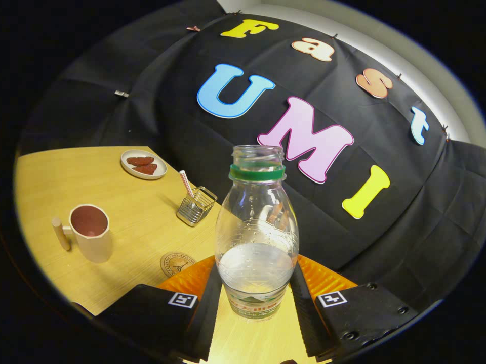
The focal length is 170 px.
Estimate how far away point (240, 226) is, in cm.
9.4
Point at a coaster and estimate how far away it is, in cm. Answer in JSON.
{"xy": [177, 263], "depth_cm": 32.1}
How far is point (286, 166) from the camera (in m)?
0.68
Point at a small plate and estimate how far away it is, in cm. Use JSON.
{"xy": [144, 164], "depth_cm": 56.7}
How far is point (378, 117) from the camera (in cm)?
59.2
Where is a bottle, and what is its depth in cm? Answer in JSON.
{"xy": [256, 235], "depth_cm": 9.1}
